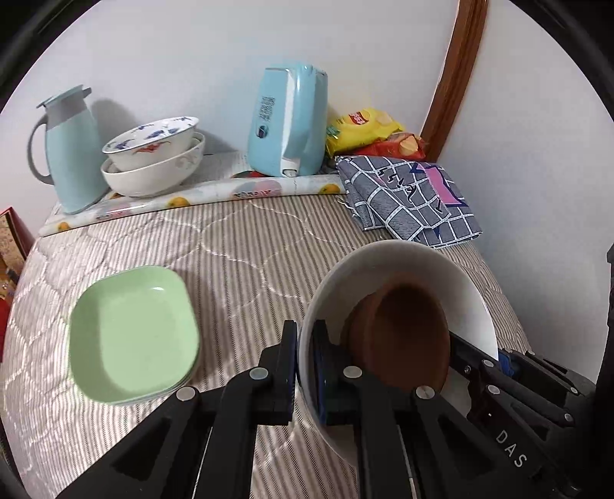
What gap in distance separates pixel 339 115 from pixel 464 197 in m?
0.395

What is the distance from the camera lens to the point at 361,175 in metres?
0.340

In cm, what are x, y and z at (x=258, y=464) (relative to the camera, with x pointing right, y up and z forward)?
(-4.0, -17.6, 15.3)

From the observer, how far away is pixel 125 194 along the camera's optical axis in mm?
290

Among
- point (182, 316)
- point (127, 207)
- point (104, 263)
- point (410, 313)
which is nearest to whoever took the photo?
point (410, 313)

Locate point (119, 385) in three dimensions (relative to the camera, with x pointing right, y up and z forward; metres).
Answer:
(-0.175, -0.112, 0.151)

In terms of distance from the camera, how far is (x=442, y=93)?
42.8cm

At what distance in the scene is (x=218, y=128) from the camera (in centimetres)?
42.3

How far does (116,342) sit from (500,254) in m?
0.731

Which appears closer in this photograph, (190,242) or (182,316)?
(182,316)

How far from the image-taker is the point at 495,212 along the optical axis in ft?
1.393

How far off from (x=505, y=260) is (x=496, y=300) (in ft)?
0.610

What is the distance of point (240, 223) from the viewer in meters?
0.328

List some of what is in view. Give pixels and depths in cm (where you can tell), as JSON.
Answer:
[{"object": "folded grey checked cloth", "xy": [410, 199], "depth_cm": 37.2}, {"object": "light-blue jug", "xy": [68, 149]}, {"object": "white bowl", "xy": [414, 265], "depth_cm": 13.2}, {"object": "light-blue kettle", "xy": [287, 122]}]

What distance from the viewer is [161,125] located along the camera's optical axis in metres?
0.351

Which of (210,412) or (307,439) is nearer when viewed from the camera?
(210,412)

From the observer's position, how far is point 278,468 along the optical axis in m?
0.153

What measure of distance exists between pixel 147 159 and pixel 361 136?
39.5 cm
